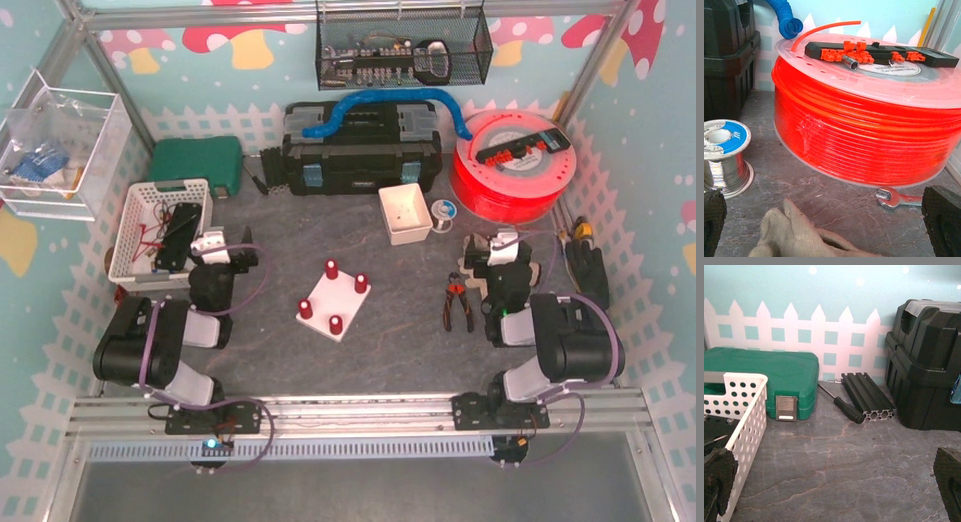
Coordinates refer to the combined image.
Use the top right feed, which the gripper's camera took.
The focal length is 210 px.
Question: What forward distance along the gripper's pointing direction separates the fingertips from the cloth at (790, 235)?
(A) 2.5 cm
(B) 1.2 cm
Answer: A

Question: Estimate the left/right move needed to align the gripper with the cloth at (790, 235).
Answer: 1.9 cm to the left

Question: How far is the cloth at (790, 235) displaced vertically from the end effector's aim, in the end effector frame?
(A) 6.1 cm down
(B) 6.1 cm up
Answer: A

